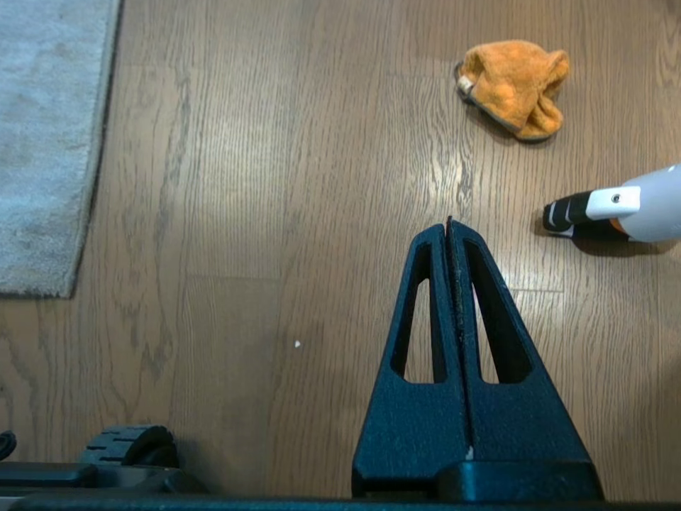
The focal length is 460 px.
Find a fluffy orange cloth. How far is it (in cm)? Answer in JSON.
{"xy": [510, 75], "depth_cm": 59.2}
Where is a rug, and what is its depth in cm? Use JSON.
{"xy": [34, 45], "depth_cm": 65.7}
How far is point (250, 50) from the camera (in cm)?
66.3
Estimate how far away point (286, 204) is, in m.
0.630
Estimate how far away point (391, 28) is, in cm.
66.9
